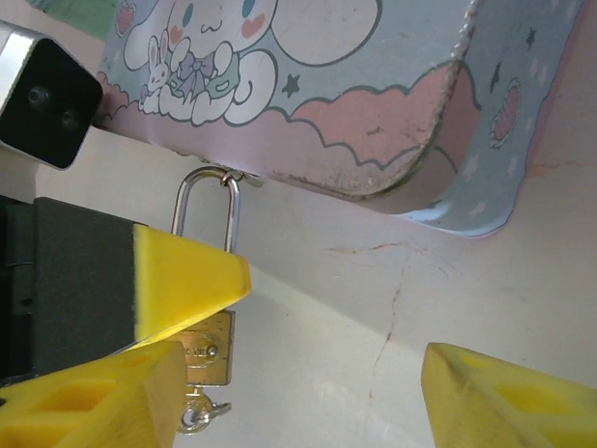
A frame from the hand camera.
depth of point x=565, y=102 approx. 11.6 centimeters
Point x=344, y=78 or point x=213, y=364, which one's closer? point x=344, y=78
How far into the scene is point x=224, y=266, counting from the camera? approx. 13.1 centimeters
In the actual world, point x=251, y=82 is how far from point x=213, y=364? approx. 9.6 centimeters
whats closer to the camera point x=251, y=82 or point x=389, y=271 point x=251, y=82
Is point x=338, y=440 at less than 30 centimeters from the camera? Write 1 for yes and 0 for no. 1
